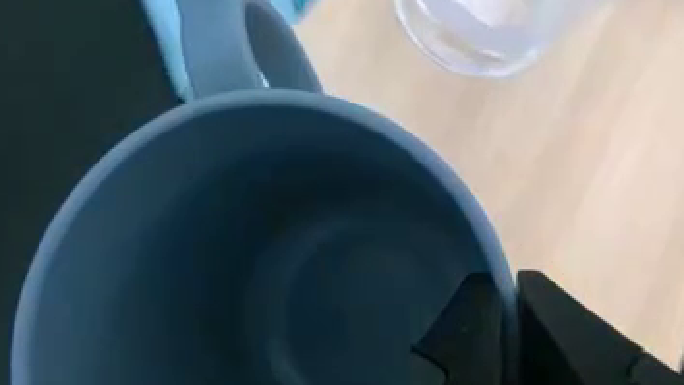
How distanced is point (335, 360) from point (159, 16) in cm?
27.1

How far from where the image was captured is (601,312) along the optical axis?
23.7 centimetres

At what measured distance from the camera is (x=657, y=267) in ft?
0.80

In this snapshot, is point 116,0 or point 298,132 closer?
point 298,132

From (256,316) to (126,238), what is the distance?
48 mm

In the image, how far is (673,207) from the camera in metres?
0.25

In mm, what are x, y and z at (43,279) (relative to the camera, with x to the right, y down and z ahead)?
(-46, 14, 107)

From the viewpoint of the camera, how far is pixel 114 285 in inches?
4.80

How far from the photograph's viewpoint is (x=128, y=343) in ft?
0.41

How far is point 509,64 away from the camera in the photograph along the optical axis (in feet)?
0.79

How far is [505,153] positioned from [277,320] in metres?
0.12

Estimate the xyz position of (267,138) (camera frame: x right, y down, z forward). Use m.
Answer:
(-0.013, -0.010, 0.117)

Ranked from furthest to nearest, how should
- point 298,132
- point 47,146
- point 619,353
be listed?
1. point 47,146
2. point 298,132
3. point 619,353

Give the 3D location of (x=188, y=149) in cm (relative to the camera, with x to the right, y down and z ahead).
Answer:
(-2.6, -0.7, 11.5)

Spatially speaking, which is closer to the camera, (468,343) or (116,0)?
(468,343)

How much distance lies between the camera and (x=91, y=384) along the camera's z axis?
11.6 cm

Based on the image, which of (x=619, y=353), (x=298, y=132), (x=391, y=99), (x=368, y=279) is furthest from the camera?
(x=391, y=99)

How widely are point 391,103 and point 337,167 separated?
0.11m

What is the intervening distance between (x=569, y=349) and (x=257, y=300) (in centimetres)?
10.2

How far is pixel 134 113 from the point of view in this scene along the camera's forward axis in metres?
0.37

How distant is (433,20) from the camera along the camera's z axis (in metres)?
0.23

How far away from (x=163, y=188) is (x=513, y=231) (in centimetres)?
15.4

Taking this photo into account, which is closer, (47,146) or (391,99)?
(391,99)
